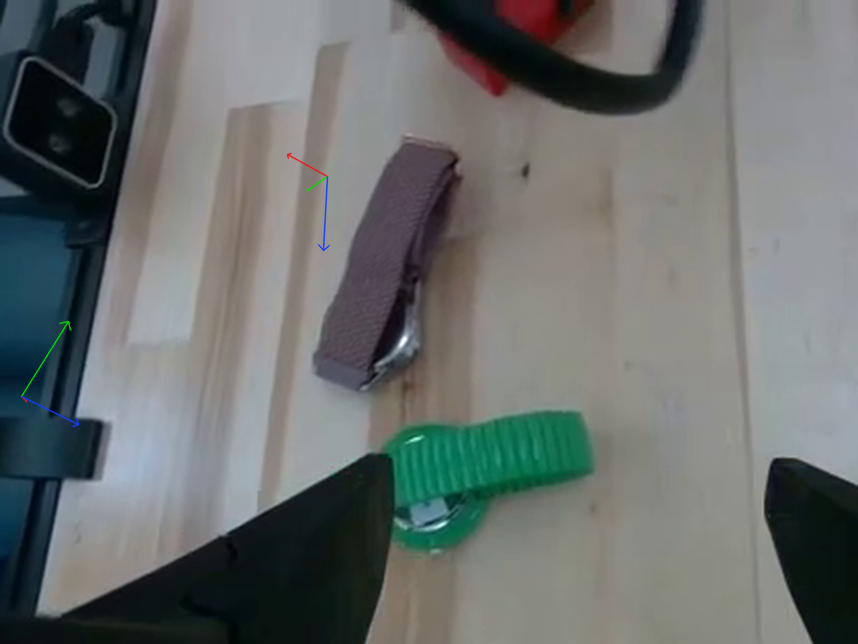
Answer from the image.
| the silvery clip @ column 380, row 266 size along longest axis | 94 mm |
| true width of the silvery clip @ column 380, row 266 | 28 mm |
